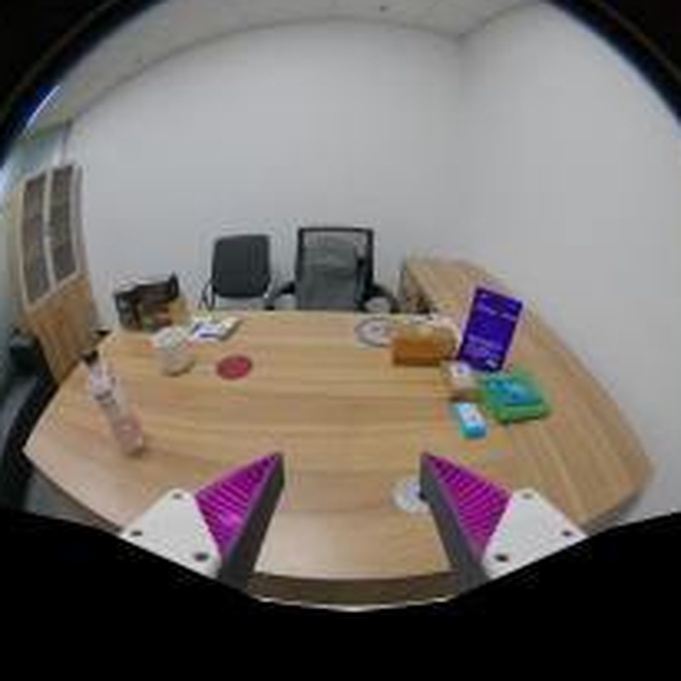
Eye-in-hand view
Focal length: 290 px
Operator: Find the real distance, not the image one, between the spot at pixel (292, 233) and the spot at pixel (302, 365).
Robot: Approx. 1421mm.
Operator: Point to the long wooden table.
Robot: (299, 428)
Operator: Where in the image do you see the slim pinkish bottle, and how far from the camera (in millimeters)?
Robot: (110, 404), 341mm
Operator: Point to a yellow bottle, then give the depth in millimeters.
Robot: Not found.
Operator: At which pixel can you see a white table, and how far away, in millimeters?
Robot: Not found.
